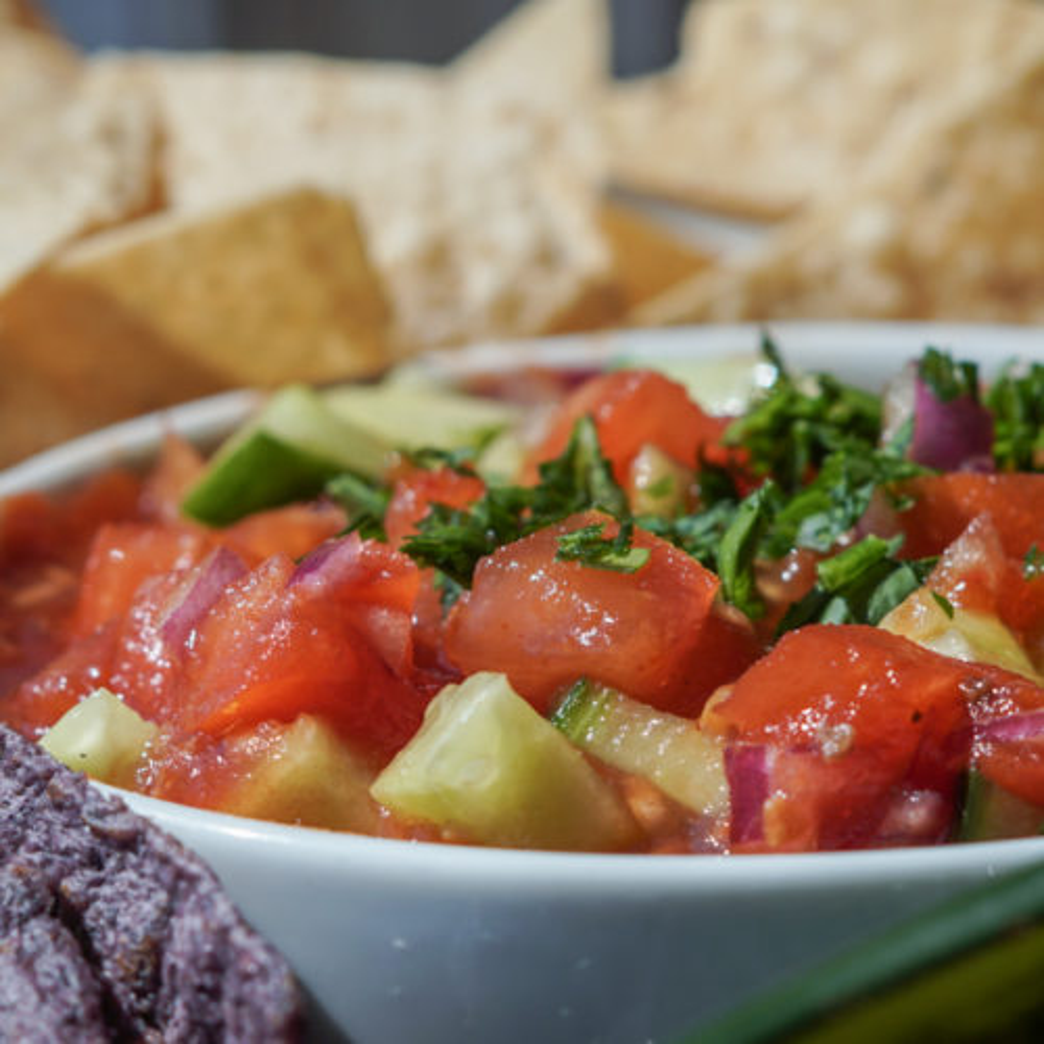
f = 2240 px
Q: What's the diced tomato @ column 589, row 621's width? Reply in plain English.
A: The breadth of the diced tomato @ column 589, row 621 is about 16 mm.
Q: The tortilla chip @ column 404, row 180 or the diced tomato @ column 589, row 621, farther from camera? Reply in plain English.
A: Ranking the tortilla chip @ column 404, row 180 and the diced tomato @ column 589, row 621 by depth, the farther comes out as the tortilla chip.
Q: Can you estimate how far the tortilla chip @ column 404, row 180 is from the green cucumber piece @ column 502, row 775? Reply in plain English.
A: The tortilla chip @ column 404, row 180 lies at a distance from the green cucumber piece @ column 502, row 775 of about 131 mm.
